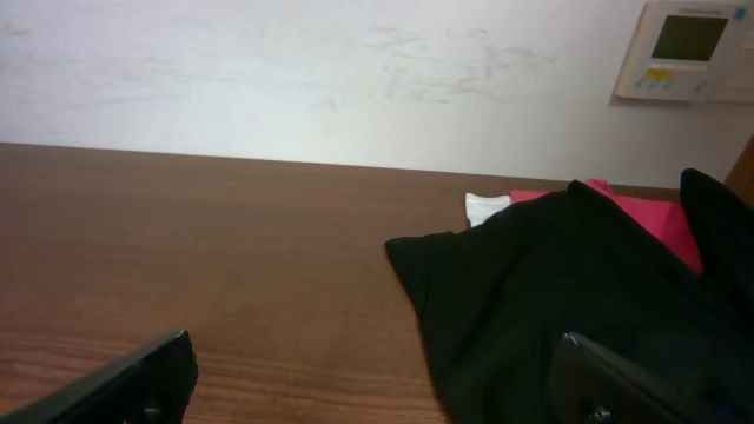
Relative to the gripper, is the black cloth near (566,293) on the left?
no

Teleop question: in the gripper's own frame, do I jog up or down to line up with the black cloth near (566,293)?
down

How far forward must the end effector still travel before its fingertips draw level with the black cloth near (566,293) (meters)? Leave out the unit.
0.219

